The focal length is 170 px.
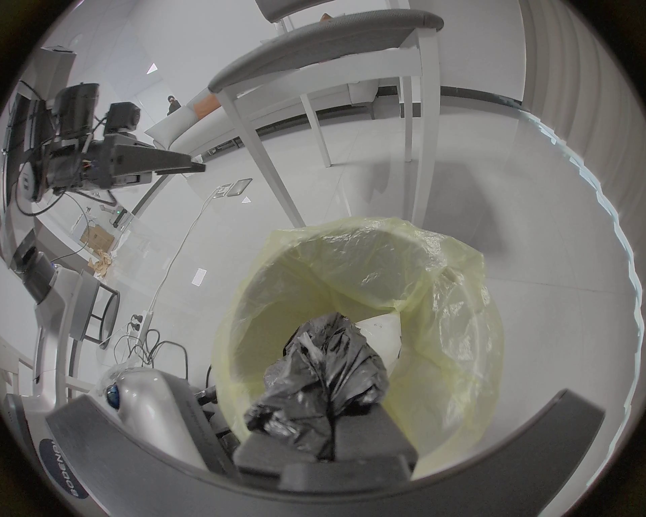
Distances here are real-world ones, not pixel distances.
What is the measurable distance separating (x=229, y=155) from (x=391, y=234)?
1.784 m

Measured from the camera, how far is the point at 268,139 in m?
1.222

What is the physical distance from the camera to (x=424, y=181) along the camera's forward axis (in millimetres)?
285

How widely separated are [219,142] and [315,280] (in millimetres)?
1809

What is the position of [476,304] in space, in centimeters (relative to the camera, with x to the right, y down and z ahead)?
(11.9, 3.6, 10.6)

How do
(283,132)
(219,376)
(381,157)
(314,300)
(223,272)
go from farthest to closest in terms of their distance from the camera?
(283,132) → (381,157) → (223,272) → (314,300) → (219,376)

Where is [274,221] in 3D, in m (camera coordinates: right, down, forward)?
(-0.176, -0.137, 0.616)

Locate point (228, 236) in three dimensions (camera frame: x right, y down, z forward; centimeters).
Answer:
(-38.6, -9.1, 66.1)

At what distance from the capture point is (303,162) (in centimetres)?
79.8

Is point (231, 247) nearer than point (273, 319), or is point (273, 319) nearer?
point (273, 319)

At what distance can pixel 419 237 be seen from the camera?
14.6 centimetres

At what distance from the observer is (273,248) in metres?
0.197

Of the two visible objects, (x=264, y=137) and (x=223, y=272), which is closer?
(x=223, y=272)

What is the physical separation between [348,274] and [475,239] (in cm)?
40.0

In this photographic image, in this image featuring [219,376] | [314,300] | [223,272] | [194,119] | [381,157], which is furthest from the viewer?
[194,119]

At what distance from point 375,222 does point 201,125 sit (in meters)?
1.970

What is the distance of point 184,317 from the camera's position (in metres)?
0.513

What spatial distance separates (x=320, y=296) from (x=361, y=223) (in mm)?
106

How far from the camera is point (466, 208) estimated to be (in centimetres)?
40.6

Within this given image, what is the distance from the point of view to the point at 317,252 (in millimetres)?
195

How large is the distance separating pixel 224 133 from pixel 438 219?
1.710 metres

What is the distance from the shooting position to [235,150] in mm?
1399
